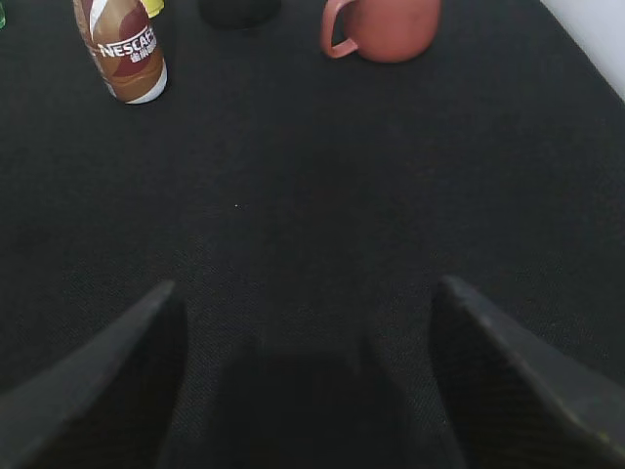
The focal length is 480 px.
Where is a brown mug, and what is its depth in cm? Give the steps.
Pixel: (386, 26)
Edges: (320, 31), (437, 31)
Size in pixels = 437 − 320 = 117 px
Actual size ≈ 8.9 cm
Distance = focal length × actual size ÷ size in pixels = 480 × 8.9 ÷ 117 = 36.5 cm
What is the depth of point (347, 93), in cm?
36.2
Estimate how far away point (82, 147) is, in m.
0.351
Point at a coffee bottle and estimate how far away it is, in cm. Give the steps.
Pixel: (122, 48)
Edges: (92, 57), (155, 36)
Size in pixels = √((155 − 92)² + (57 − 36)²) = 66 px
Actual size ≈ 4.5 cm
Distance = focal length × actual size ÷ size in pixels = 480 × 4.5 ÷ 66 = 32.7 cm
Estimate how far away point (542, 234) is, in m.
0.275
